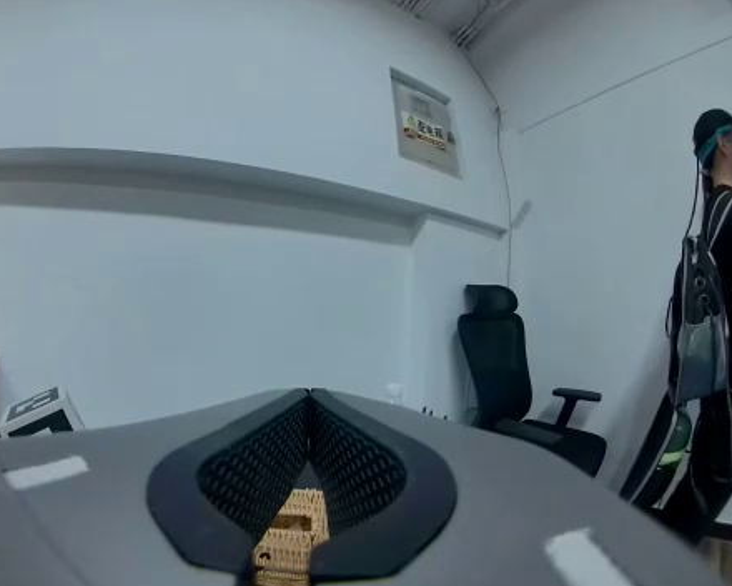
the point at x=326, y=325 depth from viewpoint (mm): 961
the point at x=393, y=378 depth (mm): 1139
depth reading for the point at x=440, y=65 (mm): 1206
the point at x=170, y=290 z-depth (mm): 647
